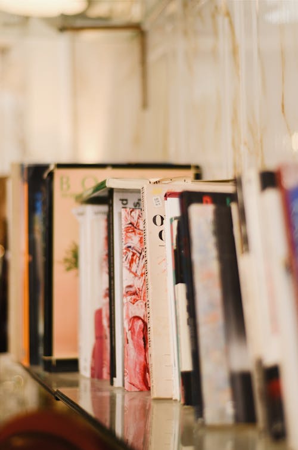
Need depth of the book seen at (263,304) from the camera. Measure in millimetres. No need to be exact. 956 millimetres
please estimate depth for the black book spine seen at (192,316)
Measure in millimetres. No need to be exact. 1041 millimetres
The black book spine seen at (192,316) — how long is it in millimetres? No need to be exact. 238 millimetres
